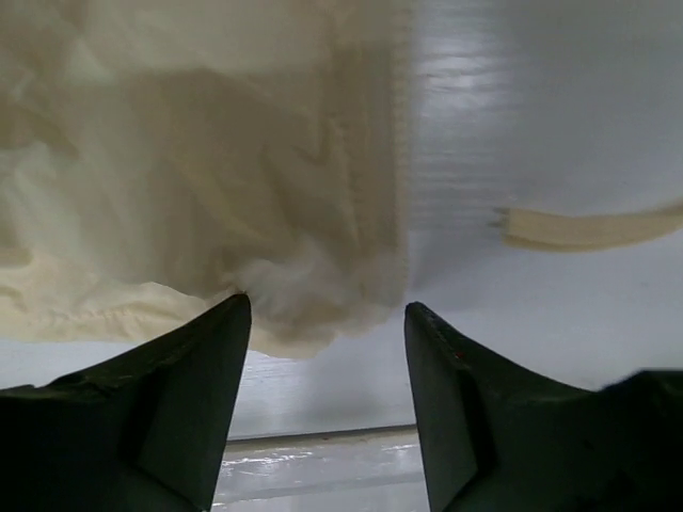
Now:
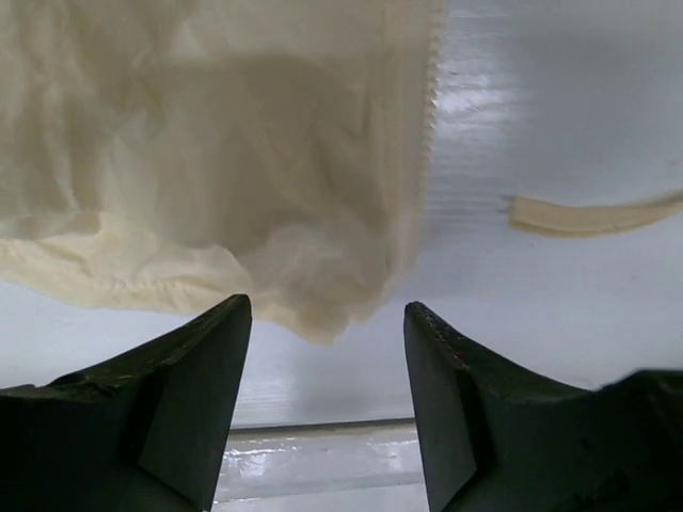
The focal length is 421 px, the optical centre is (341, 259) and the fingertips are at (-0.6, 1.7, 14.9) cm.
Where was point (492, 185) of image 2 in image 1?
[482, 197]
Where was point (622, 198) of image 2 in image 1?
[634, 208]
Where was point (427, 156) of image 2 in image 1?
[402, 174]
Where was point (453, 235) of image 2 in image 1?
[440, 252]
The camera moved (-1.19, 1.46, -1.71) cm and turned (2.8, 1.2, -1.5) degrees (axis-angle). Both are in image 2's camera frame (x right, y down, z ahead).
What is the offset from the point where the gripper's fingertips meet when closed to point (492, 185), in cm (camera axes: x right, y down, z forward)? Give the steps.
Same point in image 1: (482, 197)
Lens distortion: small
Corrected for the turn = (482, 197) rotated by (-2.8, -1.2, 1.5) degrees = (473, 222)
Disparity in y = 222 − 185 = 37 px
Pixels from centre = 222 − 259 = -37 px
Depth = (focal length × move down − pixels from centre × move ahead) ÷ disparity = (421 × 1.46 − (-37) × (-1.71)) ÷ 37 = (614.66 − 63.27) ÷ 37 = 551.39 ÷ 37 = 14.9 cm
Right of the camera = (x − centre x) × depth ÷ focal length = (492 − 341) × 14.9 ÷ 421 = 5.3 cm
Down from the camera = (y − centre y) × depth ÷ focal length = (185 − 259) × 14.9 ÷ 421 = -2.6 cm
Offset = (right, down, depth) − fingertips = (5.3, -2.6, 14.9) − (-0.6, 1.7, 14.9) = (5.9, -4.3, 0.0) cm
Between the fingers? no
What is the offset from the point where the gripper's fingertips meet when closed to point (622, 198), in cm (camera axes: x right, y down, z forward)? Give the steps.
Same point in image 1: (634, 208)
Lens distortion: small
Corrected for the turn = (634, 208) rotated by (-2.8, -1.2, 1.5) degrees = (621, 237)
Disparity in y = 237 − 198 = 39 px
Pixels from centre = 237 − 259 = -22 px
Depth = (focal length × move down − pixels from centre × move ahead) ÷ disparity = (421 × 1.46 − (-22) × (-1.71)) ÷ 39 = (614.66 − 37.62) ÷ 39 = 577.04 ÷ 39 = 14.8 cm
Right of the camera = (x − centre x) × depth ÷ focal length = (622 − 341) × 14.8 ÷ 421 = 9.9 cm
Down from the camera = (y − centre y) × depth ÷ focal length = (198 − 259) × 14.8 ÷ 421 = -2.1 cm
Offset = (right, down, depth) − fingertips = (9.9, -2.1, 14.8) − (-0.6, 1.7, 14.9) = (10.5, -3.8, -0.1) cm
Between the fingers? no
